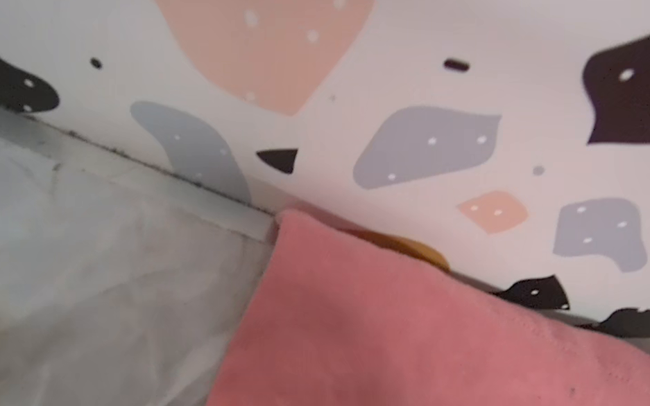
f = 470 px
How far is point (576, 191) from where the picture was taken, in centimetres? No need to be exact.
approx. 14 centimetres

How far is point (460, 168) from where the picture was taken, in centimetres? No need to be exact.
approx. 14 centimetres

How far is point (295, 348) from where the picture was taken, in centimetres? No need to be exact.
approx. 12 centimetres

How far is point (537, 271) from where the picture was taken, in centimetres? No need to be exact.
approx. 17 centimetres

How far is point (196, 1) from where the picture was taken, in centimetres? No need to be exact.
approx. 11 centimetres

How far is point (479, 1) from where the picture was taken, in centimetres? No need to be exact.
approx. 11 centimetres

